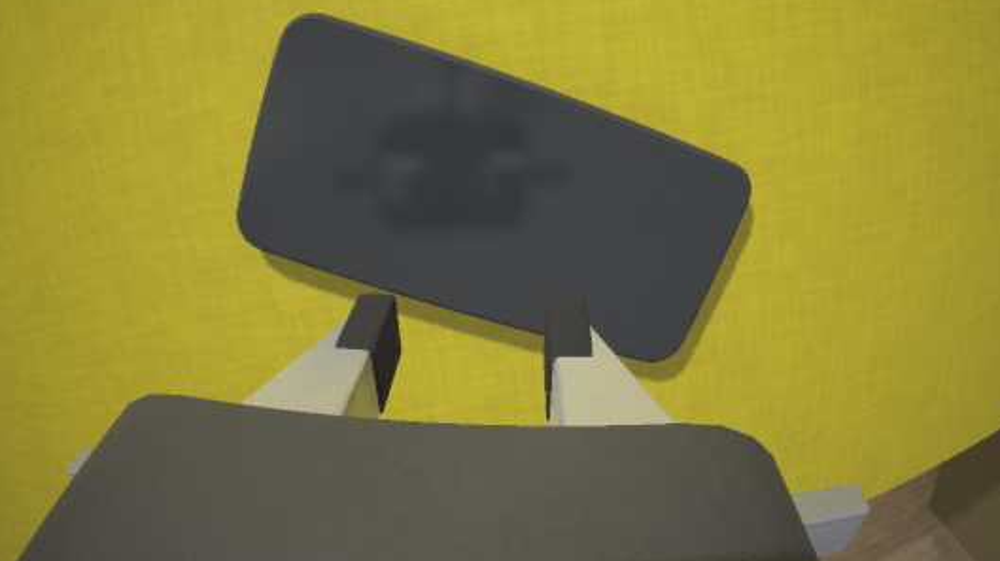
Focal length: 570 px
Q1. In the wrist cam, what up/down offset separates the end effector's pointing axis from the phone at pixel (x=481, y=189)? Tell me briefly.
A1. You need 0.9 centimetres up.

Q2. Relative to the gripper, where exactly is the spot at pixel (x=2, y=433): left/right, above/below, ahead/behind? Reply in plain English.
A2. Approximately 25.6 centimetres to the left, 10.5 centimetres down and 3.0 centimetres forward.

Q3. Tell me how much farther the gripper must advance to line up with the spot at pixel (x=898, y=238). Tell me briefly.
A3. Around 8.4 centimetres forward.

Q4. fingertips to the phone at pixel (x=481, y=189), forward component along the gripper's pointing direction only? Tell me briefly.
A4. Still 6.0 centimetres.

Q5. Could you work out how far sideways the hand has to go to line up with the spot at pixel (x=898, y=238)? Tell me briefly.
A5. Something like 16.9 centimetres to the right.

